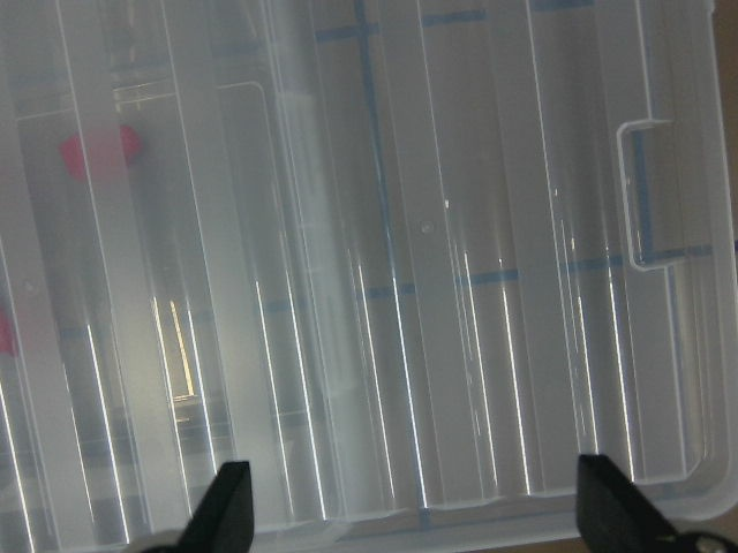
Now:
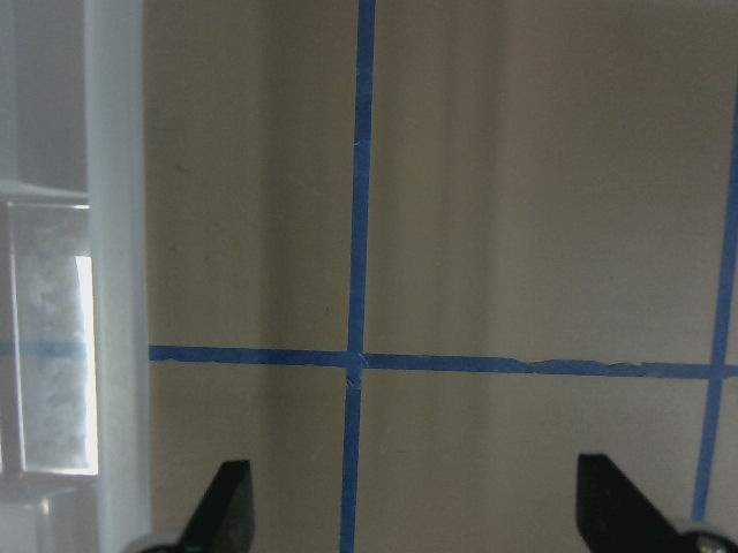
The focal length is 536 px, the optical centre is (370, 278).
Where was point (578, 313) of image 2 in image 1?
out of view
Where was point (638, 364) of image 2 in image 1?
out of view
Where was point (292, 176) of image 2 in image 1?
[589, 141]
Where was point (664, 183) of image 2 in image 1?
out of view
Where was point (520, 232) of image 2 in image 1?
out of view
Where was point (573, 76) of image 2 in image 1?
out of view
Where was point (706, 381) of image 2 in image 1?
out of view
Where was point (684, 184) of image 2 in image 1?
out of view
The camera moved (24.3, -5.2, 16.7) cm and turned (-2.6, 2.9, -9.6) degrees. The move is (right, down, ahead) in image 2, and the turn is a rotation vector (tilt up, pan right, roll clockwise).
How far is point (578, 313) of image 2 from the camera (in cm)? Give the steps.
Same point in image 1: out of view, so can't triangulate
Estimated depth ≈ 34.2 cm
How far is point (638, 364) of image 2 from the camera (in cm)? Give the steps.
Same point in image 1: out of view, so can't triangulate
Estimated depth ≈ 34.8 cm
